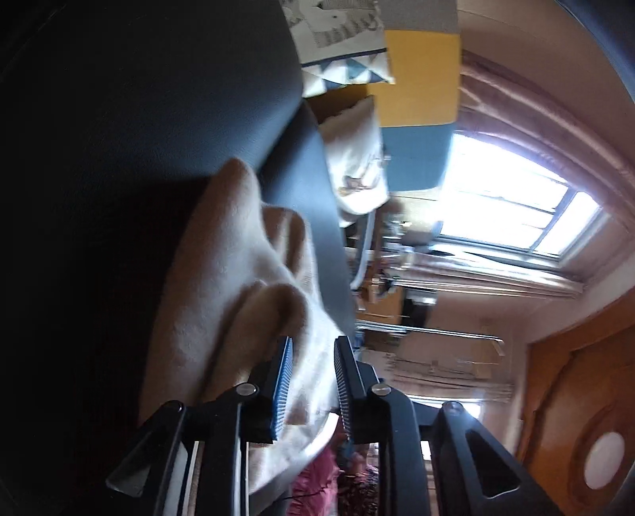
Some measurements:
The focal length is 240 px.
Prompt: Depth of the spot at column 164, row 119 from the viewer?
a) 4.1 cm
b) 8.7 cm
Response: b) 8.7 cm

Prompt: Give me the depth of the spot at column 391, row 428.
a) 2.8 cm
b) 0.6 cm
c) 1.3 cm
d) 5.9 cm
Response: d) 5.9 cm

Prompt: What's the range from the camera to the spot at column 357, row 183?
a) 306.4 cm
b) 157.1 cm
c) 80.6 cm
Response: c) 80.6 cm

